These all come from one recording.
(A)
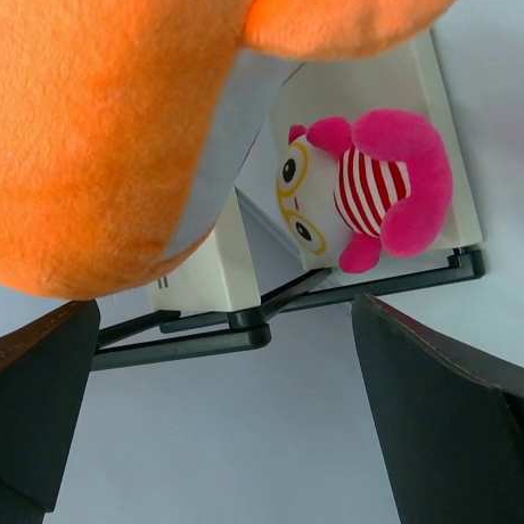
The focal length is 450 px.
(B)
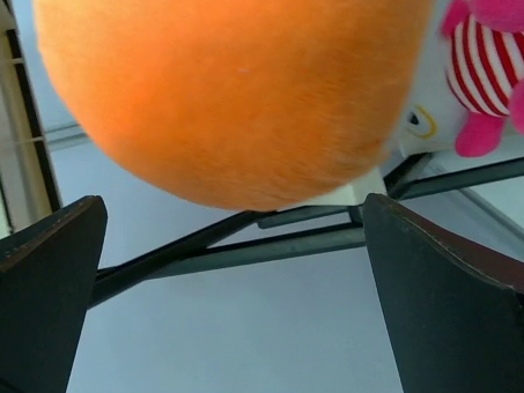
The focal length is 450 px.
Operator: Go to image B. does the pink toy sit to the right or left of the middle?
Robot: right
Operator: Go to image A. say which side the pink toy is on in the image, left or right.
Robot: right
